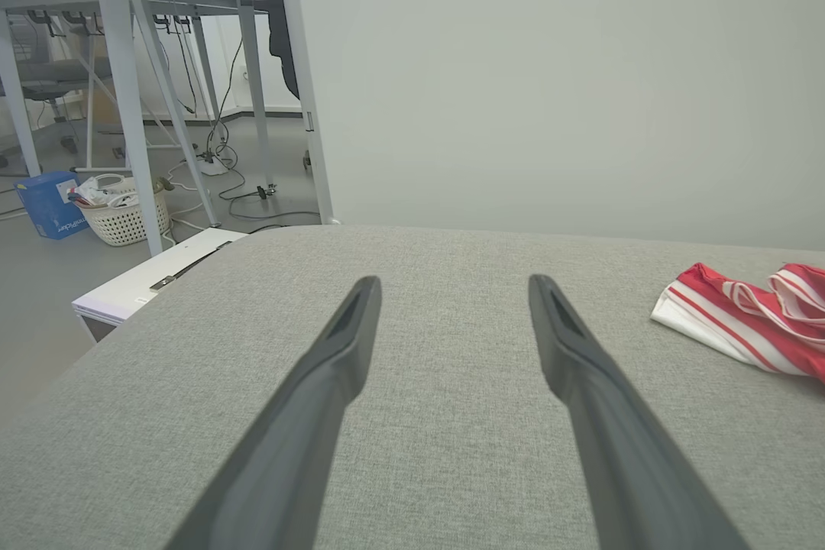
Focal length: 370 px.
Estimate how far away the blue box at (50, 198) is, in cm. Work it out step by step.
Actual size ≈ 21.7 cm
Opposite edges: (44, 174), (62, 238)
Size in pixels = √((62 − 44)² + (238 − 174)²) = 66 px
Depth = focal length × actual size ÷ size in pixels = 370 × 21.7 ÷ 66 = 121.7 cm
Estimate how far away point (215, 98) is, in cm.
221.8
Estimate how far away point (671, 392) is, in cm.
24.9
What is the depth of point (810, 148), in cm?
56.2
